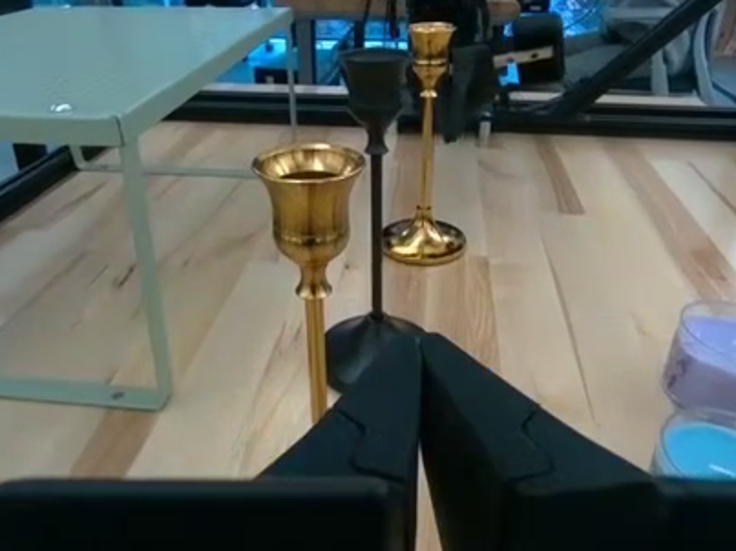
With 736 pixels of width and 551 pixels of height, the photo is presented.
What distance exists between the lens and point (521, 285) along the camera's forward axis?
1.370 feet

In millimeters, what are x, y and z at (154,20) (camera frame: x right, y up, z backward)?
(-173, 206, -471)

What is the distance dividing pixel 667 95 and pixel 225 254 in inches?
24.16

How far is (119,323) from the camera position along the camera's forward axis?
38.0 cm

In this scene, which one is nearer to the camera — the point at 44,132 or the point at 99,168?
the point at 44,132

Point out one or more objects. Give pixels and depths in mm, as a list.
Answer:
- gold holder (311, 201): 170 mm

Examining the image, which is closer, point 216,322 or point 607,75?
point 216,322

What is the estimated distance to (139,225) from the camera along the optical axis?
0.271 metres

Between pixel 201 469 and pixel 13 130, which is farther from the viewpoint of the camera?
pixel 201 469

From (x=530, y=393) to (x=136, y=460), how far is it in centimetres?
20.6

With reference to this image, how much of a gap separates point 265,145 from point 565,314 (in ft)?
1.367

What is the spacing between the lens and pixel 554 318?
385 mm

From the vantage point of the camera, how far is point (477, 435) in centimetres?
6.9

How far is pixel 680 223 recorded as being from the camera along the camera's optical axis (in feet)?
1.640

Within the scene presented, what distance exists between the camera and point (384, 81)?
0.263 metres

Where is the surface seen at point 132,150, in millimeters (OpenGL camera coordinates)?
(-99, 53, -247)

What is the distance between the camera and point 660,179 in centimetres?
57.8

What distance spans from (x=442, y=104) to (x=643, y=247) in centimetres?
19.9
